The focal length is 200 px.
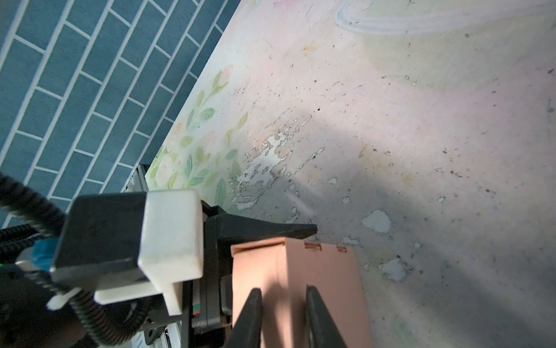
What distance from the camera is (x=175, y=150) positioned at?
0.445 metres

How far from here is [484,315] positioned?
0.380ft

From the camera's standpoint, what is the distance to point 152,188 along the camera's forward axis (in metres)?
0.464

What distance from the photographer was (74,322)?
0.377ft

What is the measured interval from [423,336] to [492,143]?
133 mm

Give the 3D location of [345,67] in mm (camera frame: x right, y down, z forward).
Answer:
(79, -113, 235)

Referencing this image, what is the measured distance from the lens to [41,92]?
1.311 feet

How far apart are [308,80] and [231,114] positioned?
15.0 centimetres

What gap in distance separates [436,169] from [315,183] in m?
0.102

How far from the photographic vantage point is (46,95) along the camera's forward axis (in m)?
0.405

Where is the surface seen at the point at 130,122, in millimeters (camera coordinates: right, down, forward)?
(-360, -116, 502)

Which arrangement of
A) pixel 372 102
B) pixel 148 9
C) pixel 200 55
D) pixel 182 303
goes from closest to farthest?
pixel 182 303, pixel 372 102, pixel 148 9, pixel 200 55

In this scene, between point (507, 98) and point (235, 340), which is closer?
point (235, 340)

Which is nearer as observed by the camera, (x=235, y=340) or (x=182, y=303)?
(x=235, y=340)

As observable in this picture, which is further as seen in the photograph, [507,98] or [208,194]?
[208,194]

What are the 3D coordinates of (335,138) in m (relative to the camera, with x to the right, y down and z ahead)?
(0.061, -0.034, 0.215)

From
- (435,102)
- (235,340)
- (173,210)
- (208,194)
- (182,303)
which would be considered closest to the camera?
(235,340)

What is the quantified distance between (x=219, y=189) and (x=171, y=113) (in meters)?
0.349

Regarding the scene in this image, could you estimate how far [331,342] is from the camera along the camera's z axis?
0.200ft

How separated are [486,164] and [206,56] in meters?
0.584

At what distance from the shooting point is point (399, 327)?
137mm

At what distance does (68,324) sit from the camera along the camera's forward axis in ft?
0.367

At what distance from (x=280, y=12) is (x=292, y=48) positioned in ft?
0.321
